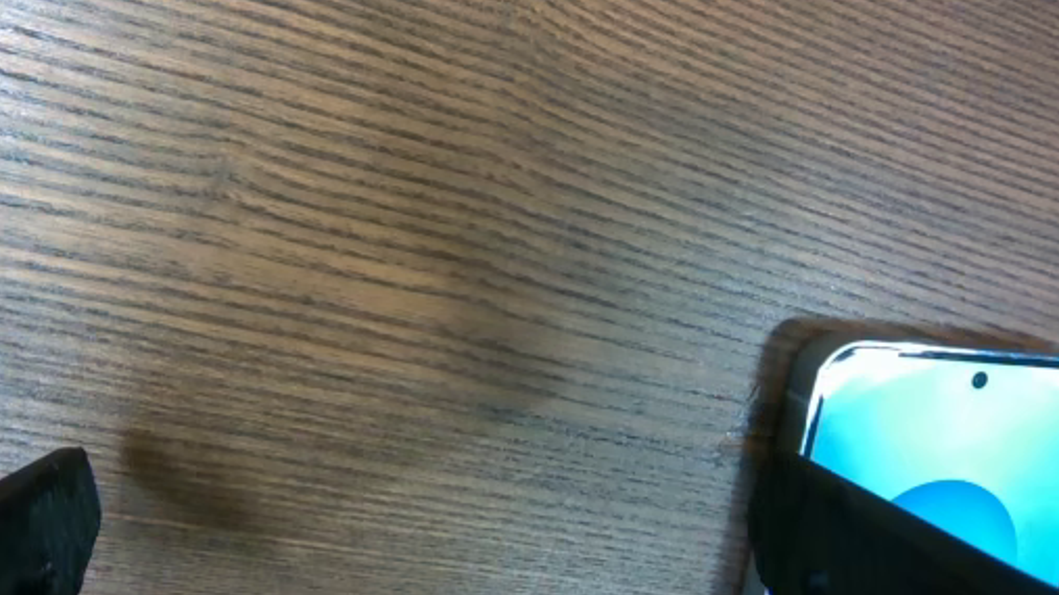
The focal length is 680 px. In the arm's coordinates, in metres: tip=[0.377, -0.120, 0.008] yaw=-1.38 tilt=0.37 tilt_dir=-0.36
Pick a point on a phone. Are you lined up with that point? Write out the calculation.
Phone: at (953, 429)
Going straight down, the gripper lands at: (401, 426)
Gap right in the image ≈ 0.106 m
Gap up in the image ≈ -0.005 m
Image right, in the arm's axes = (cos(yaw), sin(yaw)) = (cos(-1.38), sin(-1.38)) = (0.190, -0.982)
Image up, in the arm's axes = (-sin(yaw), cos(yaw)) = (0.982, 0.190)
Move = gap right * image right + gap up * image up = 0.106 * (0.190, -0.982) + (-0.005) * (0.982, 0.190) = (0.015, -0.105) m
Target = tip + move = (0.377, -0.120) + (0.015, -0.105) = (0.392, -0.225) m
Distance to move = sqrt(0.015^2 + (-0.105)^2) = 0.106 m
Lined up (within 0.02 m)? 0.106 >= 0.02, so no
